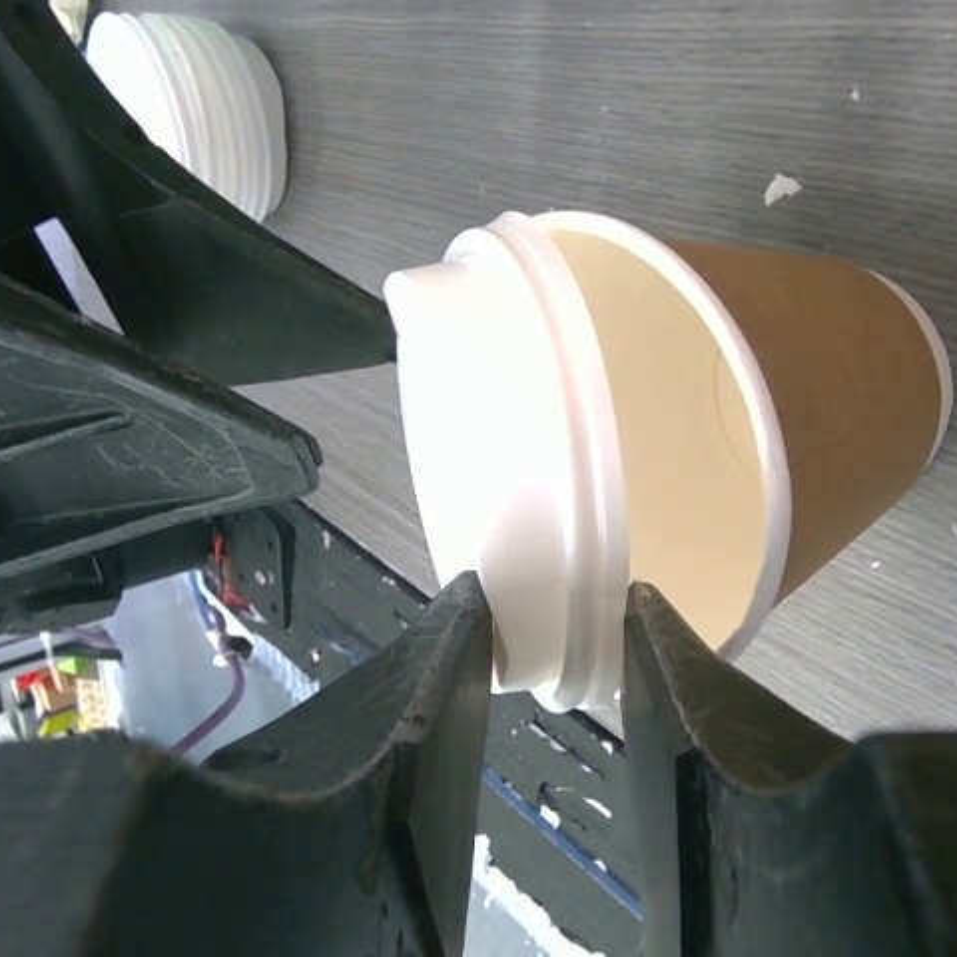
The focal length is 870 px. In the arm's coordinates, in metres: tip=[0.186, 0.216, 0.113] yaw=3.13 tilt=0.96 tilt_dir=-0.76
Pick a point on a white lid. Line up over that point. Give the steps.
White lid: at (503, 367)
Spot straight below the gripper: (849, 483)
Gap right in the picture ≈ 0.009 m (measured in the arm's xy plane; from this camera angle, the point appears left of the landing spot)
Gap up in the picture ≈ 0.042 m
Picture right, in the arm's axes = (cos(yaw), sin(yaw)) = (cos(3.13), sin(3.13)) = (-1.000, 0.012)
Picture up, in the arm's axes = (-sin(yaw), cos(yaw)) = (-0.012, -1.000)
Move = gap right * picture right + gap up * picture up = 0.009 * (-1.000, 0.012) + 0.042 * (-0.012, -1.000) = (-0.010, -0.042) m
Target = tip + move = (0.186, 0.216) + (-0.010, -0.042) = (0.176, 0.174) m
Distance to move = sqrt((-0.010)^2 + (-0.042)^2) = 0.043 m
Already lined up (within 0.02 m)? 0.043 >= 0.02, so no
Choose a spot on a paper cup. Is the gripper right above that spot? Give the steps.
Paper cup: at (678, 399)
Spot straight below the gripper: (849, 483)
Gap right in the picture ≈ 0.012 m (measured in the arm's xy plane; from this camera angle, the point appears left of the landing spot)
Gap up in the picture ≈ 0.033 m
Picture right, in the arm's axes = (cos(yaw), sin(yaw)) = (cos(3.13), sin(3.13)) = (-1.000, 0.012)
Picture up, in the arm's axes = (-sin(yaw), cos(yaw)) = (-0.012, -1.000)
Move = gap right * picture right + gap up * picture up = 0.012 * (-1.000, 0.012) + 0.033 * (-0.012, -1.000) = (-0.012, -0.033) m
Target = tip + move = (0.186, 0.216) + (-0.012, -0.033) = (0.174, 0.183) m
Distance to move = sqrt((-0.012)^2 + (-0.033)^2) = 0.035 m
Lined up (within 0.02 m)? 0.035 >= 0.02, so no
